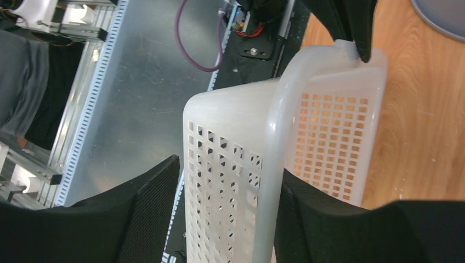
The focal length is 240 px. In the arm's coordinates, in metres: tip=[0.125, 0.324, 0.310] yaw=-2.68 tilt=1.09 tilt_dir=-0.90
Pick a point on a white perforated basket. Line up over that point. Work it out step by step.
White perforated basket: pixel (243, 131)
Spot straight below the gripper: (220, 161)
Error right in the image ≈ 0.022 m
Error up in the image ≈ 0.013 m
Image right, in the arm's axes = (cos(yaw), sin(yaw)) = (cos(-2.68), sin(-2.68)) = (-0.895, -0.445)
Image up, in the arm's axes = (-sin(yaw), cos(yaw)) = (0.445, -0.895)
Move = error right × image right + error up × image up = 0.022 × (-0.895, -0.445) + 0.013 × (0.445, -0.895) = (-0.014, -0.021) m
Target = tip + move = (0.125, 0.324) + (-0.014, -0.021) = (0.111, 0.303) m
Length of the move = √((-0.014)² + (-0.021)²) = 0.025 m
Lined up already (within 0.02 m)? 0.025 ≥ 0.02, so no
